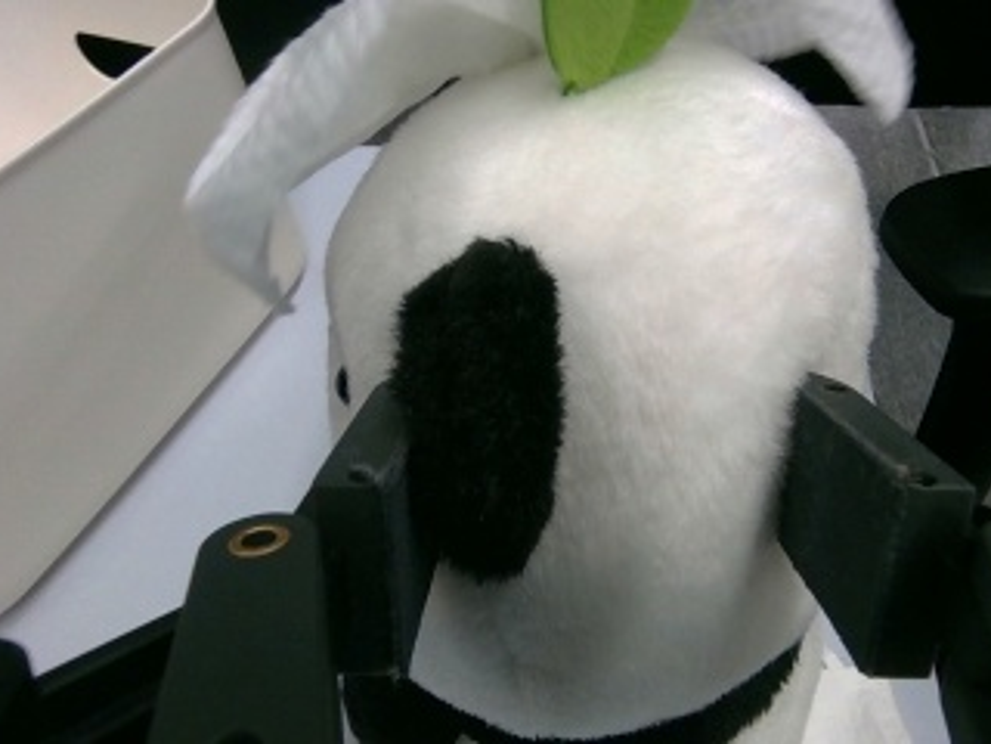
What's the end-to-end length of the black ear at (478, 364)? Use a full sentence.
In the real world, the longest dimension of the black ear at (478, 364) is about 4.4 cm.
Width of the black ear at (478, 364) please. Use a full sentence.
Side to side, the width of the black ear at (478, 364) is about 2.0 cm.
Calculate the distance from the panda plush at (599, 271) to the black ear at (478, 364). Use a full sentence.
The distance from the panda plush at (599, 271) to the black ear at (478, 364) is 1.9 cm.
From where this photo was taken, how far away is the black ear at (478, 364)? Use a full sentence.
Measured from the camera, the black ear at (478, 364) is 8.2 cm away.
